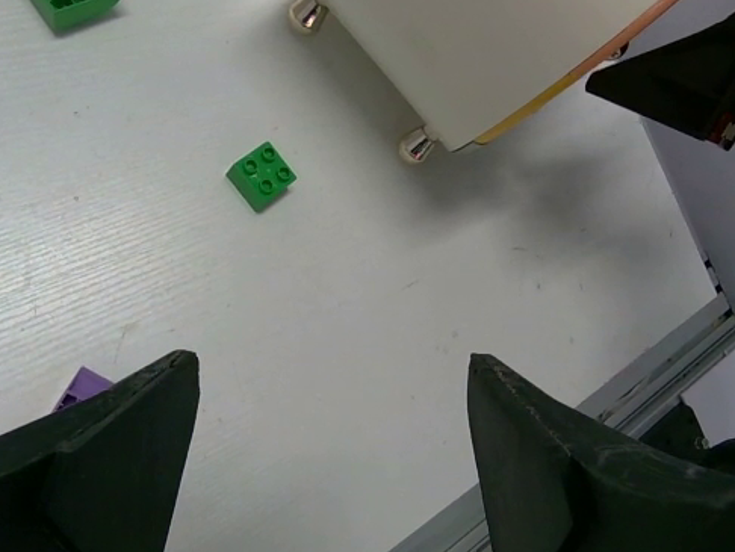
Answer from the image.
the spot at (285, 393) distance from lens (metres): 0.384
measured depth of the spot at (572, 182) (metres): 0.556
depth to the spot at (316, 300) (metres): 0.409
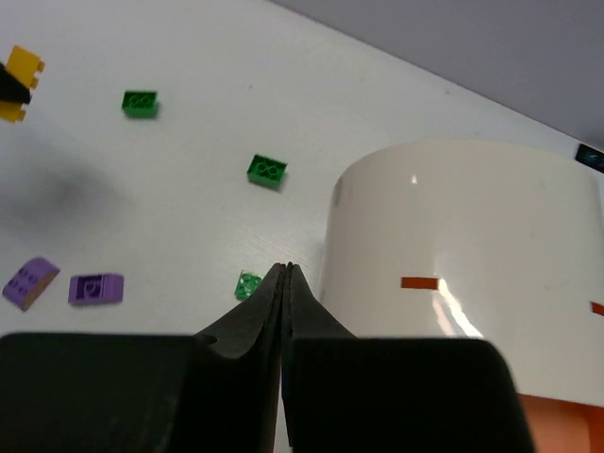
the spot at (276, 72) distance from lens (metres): 0.577
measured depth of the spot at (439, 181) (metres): 0.251
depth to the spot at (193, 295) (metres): 0.463
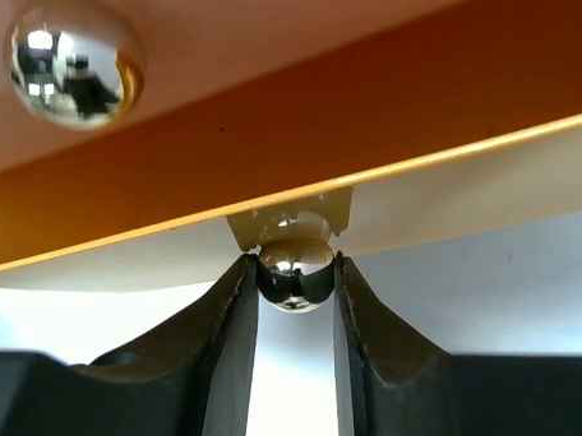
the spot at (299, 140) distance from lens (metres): 0.181
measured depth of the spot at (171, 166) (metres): 0.198
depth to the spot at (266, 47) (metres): 0.120
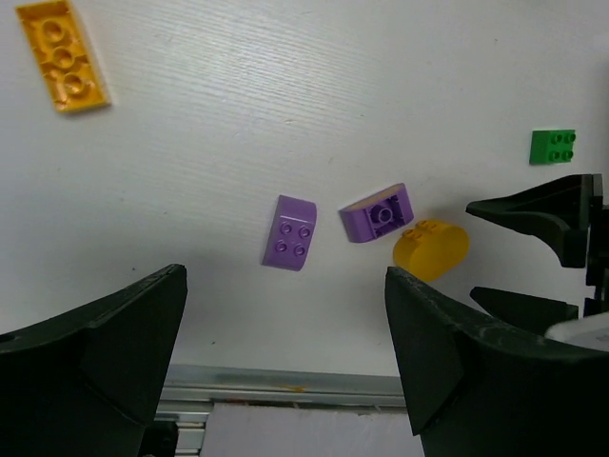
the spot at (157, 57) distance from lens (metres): 0.271
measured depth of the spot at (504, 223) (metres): 0.262
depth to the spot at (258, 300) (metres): 0.335
